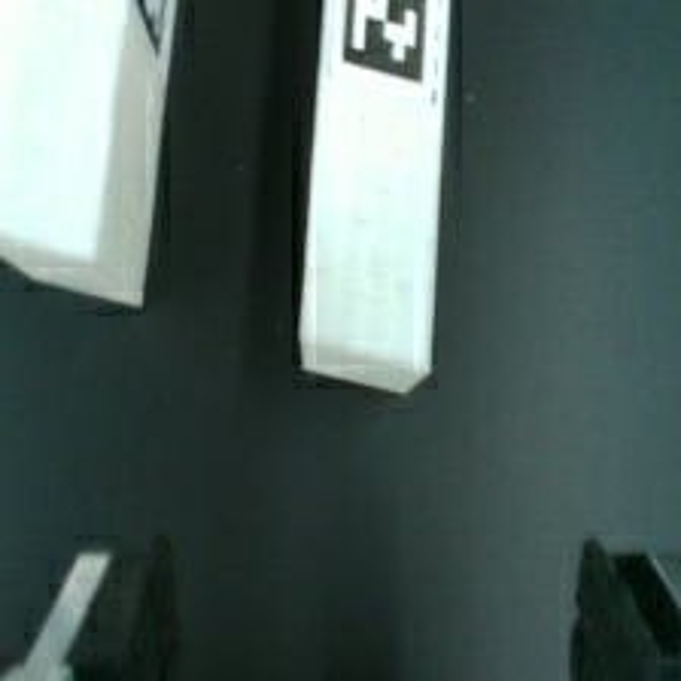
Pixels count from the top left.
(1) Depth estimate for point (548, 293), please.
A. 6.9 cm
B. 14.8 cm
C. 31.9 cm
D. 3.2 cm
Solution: B. 14.8 cm
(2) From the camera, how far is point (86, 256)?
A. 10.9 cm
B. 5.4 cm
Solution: A. 10.9 cm
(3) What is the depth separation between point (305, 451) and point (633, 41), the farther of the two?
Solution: 2.2 cm.
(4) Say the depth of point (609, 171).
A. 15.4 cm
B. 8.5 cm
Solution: A. 15.4 cm
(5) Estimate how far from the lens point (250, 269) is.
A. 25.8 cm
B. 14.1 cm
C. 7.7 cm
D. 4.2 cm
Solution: B. 14.1 cm
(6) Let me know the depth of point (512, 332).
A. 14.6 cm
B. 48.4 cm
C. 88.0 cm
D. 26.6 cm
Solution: A. 14.6 cm
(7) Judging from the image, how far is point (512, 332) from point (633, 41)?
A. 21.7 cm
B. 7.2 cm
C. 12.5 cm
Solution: B. 7.2 cm
